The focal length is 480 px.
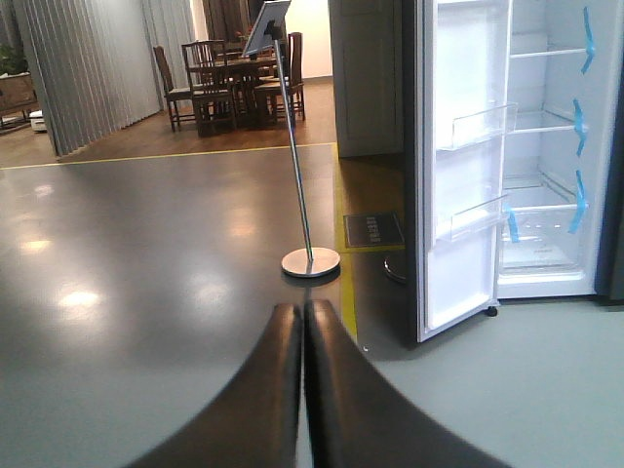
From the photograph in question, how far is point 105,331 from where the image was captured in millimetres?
1846

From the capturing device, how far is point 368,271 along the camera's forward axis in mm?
2086

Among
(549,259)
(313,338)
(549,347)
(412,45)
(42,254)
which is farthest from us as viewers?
(42,254)

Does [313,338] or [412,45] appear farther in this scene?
[412,45]

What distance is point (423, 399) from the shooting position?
4.404 feet

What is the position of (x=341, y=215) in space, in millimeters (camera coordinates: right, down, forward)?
(237, 21, 2755)

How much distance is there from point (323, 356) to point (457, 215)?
4.637ft

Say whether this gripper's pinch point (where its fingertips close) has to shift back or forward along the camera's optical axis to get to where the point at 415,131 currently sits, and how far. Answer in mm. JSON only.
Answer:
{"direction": "forward", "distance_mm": 1175}

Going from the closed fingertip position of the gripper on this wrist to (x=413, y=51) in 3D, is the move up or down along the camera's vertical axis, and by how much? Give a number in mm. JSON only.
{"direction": "up", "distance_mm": 441}

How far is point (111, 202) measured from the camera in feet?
11.07

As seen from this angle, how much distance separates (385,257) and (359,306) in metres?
0.43

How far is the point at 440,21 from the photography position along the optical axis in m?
1.14

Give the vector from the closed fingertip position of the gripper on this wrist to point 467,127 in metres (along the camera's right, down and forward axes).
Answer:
(0.464, -0.267, 1.225)

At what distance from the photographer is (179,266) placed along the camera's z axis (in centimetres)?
226.8

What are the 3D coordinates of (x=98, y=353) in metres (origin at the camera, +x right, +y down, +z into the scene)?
(-0.707, 0.497, 1.709)

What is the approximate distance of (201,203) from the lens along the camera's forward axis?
315.5 centimetres

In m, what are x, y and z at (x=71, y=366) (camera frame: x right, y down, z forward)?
(-0.777, 0.524, 1.656)

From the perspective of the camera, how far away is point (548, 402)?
50.14 inches

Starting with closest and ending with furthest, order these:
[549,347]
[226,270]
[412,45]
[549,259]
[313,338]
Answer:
[313,338]
[412,45]
[549,347]
[549,259]
[226,270]

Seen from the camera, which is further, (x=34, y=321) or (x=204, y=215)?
(x=204, y=215)

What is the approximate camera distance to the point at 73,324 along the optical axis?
191.8 centimetres

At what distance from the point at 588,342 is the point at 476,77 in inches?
34.61

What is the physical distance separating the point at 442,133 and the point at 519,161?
0.72 meters

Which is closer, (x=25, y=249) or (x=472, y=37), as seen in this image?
(x=472, y=37)

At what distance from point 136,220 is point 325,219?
1.16 metres

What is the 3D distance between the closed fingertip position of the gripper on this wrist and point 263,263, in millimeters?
2139

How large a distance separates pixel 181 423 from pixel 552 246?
1422 mm
